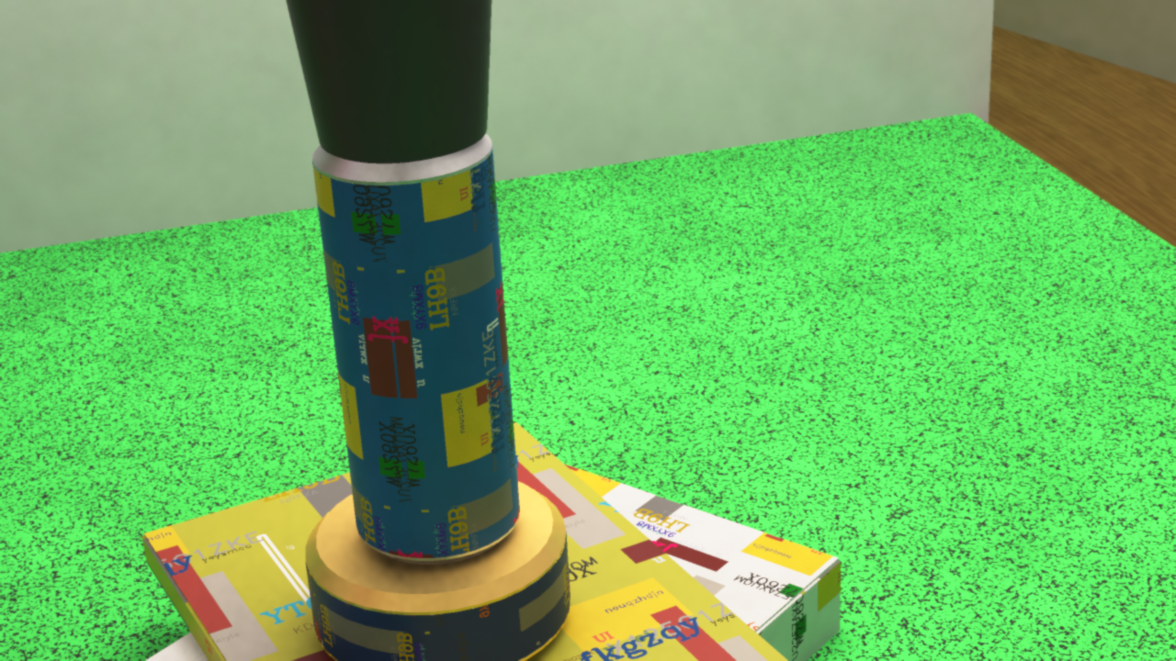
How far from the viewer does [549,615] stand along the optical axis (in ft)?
1.935

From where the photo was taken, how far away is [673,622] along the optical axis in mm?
607

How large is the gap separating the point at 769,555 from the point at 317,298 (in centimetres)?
37.7

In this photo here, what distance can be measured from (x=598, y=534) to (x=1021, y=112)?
3.330 meters

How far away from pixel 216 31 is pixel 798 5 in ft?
1.135

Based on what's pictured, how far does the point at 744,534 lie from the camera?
26.65 inches

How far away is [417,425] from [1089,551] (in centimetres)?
29.5

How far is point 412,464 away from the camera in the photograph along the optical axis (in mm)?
561

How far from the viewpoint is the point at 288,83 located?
1049 millimetres

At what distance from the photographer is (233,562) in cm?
65.4

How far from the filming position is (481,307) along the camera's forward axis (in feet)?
1.803

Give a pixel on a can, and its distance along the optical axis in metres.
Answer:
[421,351], 0.545 metres

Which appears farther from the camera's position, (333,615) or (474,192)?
(333,615)

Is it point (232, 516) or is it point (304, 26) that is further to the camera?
point (232, 516)

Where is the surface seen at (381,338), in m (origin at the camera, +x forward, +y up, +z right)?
(0.544, -0.002, -0.061)

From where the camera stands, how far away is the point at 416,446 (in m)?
0.558

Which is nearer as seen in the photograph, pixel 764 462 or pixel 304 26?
pixel 304 26

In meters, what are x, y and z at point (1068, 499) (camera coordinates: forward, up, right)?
(0.746, -0.068, 0.194)
